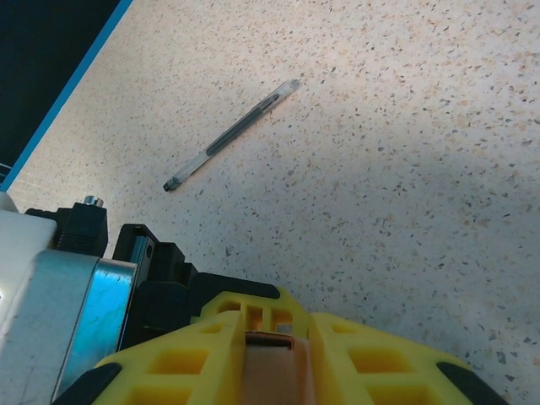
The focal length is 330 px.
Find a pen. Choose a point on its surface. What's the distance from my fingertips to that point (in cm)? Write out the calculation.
Where the fingertips would meet: pixel (276, 328), depth ≈ 9.3 cm
Pen: pixel (232, 133), depth ≈ 27.1 cm
Ahead = object depth − fingertip depth = 27.1 − 9.3 = 17.8 cm
Right of the fingertips ≈ -3.3 cm
Down from the fingertips ≈ -9.4 cm
Straight-line distance = √(ahead² + right² + down²) = √(17.8² + (-3.3)² + (-9.4)²) = 20.4 cm
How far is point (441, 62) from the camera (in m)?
0.199
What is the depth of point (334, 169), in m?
0.215
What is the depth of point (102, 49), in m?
0.512
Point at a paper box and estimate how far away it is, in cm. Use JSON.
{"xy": [268, 344], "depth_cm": 9.7}
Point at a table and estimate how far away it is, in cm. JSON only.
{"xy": [405, 169], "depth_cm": 19.0}
